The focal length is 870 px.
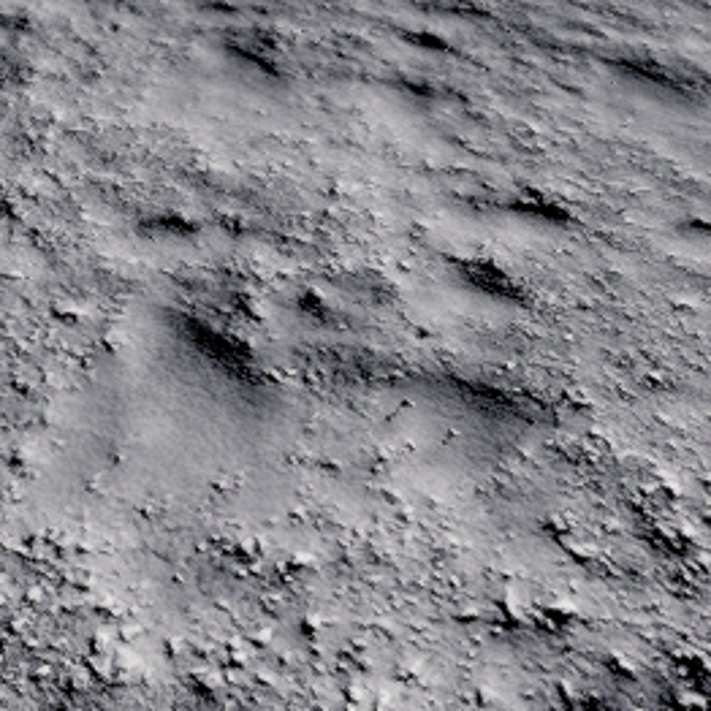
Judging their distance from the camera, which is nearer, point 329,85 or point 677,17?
point 329,85

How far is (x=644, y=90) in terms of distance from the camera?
27.9ft

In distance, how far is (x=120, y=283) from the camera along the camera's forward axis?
20.1ft

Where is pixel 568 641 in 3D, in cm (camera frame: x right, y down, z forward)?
(105, 137, 423)

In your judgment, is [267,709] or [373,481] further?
[373,481]

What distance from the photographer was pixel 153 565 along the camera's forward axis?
15.1 feet

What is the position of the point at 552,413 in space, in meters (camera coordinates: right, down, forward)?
(1.22, 0.35, 5.27)

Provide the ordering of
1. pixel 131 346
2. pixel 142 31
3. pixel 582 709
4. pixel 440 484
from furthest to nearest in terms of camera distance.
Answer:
pixel 142 31 → pixel 131 346 → pixel 440 484 → pixel 582 709

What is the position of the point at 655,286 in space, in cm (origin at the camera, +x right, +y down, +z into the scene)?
(223, -51, 616)

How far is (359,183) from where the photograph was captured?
7094mm

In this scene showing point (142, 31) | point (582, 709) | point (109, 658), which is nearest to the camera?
point (582, 709)

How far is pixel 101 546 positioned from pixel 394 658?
1.55 m

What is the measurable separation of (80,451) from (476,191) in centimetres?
362

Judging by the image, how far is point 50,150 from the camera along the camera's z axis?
290 inches

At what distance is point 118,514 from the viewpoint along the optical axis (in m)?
4.81

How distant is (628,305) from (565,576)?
2302 mm

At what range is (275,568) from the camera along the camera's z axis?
15.0 feet

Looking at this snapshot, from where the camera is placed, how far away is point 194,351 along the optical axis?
567 centimetres

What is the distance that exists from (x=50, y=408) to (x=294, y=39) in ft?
17.3

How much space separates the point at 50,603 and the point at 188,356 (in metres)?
1.66

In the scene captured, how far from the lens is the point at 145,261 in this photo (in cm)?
631

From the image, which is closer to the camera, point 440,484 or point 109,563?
point 109,563

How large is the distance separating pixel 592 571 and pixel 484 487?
0.75m
